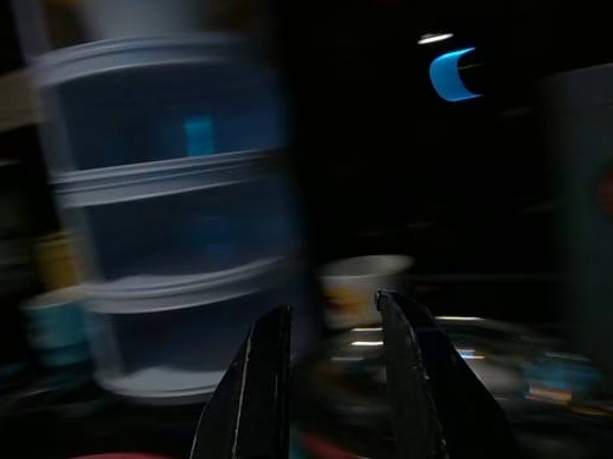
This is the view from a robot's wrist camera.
* **viewer distance to the surface at (180,392):** 44.4 centimeters
* **viewer distance to the surface at (219,431):** 7.0 centimeters
* **viewer distance to the surface at (263,441):** 6.7 centimeters
* **viewer distance to the surface at (232,420):** 7.0 centimeters
